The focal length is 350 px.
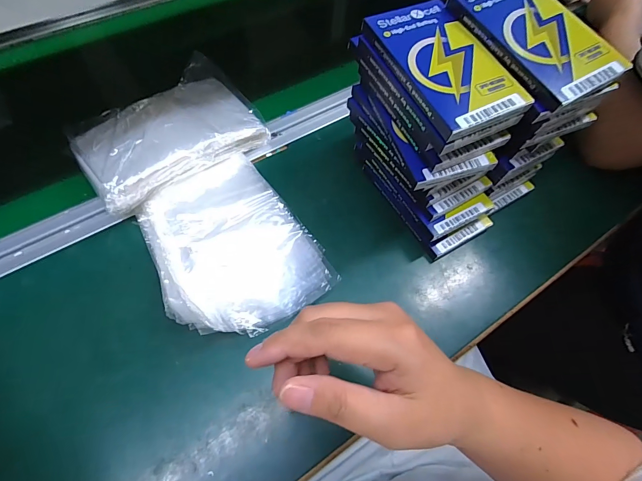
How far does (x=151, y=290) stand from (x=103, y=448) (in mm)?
130

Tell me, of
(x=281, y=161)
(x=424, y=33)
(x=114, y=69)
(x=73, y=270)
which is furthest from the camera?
(x=114, y=69)

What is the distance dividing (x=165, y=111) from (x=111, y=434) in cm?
31.6

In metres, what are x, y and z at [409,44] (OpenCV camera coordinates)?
(0.071, -0.160, 0.285)

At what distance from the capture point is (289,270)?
337mm

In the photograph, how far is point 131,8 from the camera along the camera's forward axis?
1.737 feet

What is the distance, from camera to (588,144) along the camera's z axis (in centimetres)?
40.8

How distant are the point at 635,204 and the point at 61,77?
0.931m

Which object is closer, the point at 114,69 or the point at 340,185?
the point at 340,185

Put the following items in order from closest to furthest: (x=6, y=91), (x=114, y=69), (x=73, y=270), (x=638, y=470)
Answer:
(x=638, y=470), (x=73, y=270), (x=6, y=91), (x=114, y=69)

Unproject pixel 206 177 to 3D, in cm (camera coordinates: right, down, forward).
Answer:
(-12.5, -6.9, 38.1)

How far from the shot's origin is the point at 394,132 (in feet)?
1.041

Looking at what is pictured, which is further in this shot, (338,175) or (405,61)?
(338,175)

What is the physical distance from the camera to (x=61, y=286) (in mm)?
334

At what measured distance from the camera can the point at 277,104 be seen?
455mm

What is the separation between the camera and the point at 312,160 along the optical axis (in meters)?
0.419

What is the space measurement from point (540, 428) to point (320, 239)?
237 mm

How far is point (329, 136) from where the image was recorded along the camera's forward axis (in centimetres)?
43.0

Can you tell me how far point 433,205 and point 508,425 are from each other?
191 mm

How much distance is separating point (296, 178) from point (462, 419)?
11.48 inches

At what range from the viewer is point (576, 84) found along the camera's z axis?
26.2cm

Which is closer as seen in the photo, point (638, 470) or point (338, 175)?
point (638, 470)

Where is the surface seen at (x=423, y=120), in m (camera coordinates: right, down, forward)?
(0.080, -0.094, 0.274)
